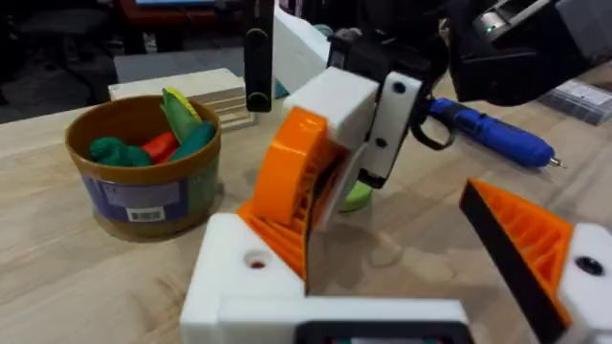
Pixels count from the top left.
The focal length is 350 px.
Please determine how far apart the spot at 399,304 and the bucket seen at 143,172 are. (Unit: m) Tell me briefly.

Somewhere around 0.256 m.

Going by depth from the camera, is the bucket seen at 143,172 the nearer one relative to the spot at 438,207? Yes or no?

yes

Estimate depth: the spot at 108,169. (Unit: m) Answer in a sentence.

The depth is 0.283 m.

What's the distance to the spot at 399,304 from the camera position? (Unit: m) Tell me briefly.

0.090 m, roughly.

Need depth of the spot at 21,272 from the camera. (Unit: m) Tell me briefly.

Close to 0.309 m.

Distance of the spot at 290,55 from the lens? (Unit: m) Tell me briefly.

0.281 m from the camera.

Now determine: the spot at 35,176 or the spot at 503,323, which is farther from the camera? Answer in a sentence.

The farther one is the spot at 35,176.

